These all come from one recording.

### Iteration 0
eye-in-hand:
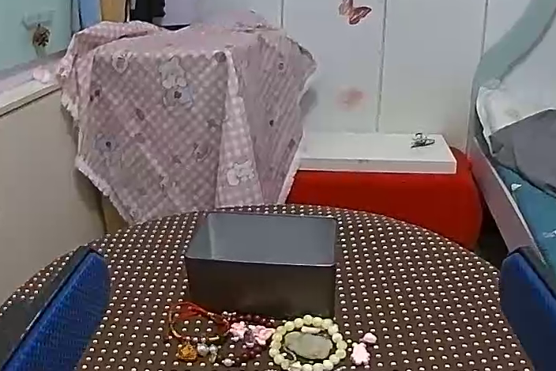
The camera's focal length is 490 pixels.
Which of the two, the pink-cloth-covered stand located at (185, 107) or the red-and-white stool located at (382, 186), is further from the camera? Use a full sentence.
In terms of distance to the camera, between the pink-cloth-covered stand located at (185, 107) and the red-and-white stool located at (382, 186) the larger belongs to the red-and-white stool.

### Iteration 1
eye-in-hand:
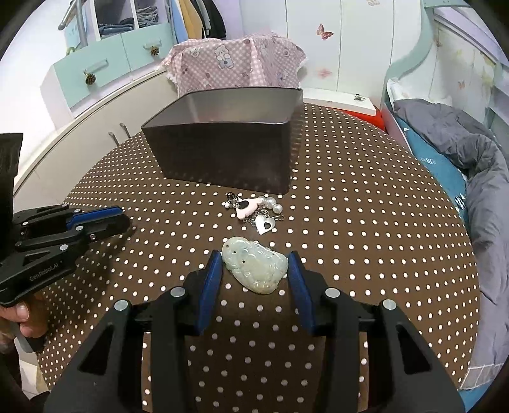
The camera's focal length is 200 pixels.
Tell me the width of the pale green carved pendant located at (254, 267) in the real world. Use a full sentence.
Width-wise, the pale green carved pendant located at (254, 267) comes in at 0.03 m.
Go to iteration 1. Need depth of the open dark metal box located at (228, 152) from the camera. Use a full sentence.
The depth of the open dark metal box located at (228, 152) is 0.15 m.
